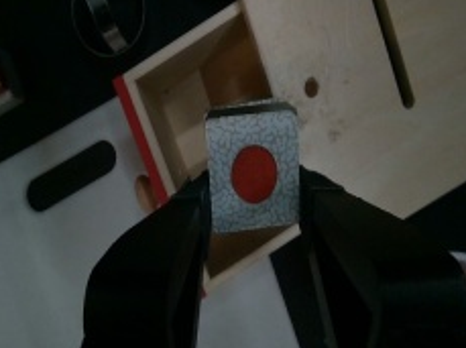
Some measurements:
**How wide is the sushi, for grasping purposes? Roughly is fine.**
0.04 m, roughly.

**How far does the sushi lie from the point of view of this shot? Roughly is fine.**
0.13 m from the camera.

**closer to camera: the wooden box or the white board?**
Pretty sure it's the wooden box.

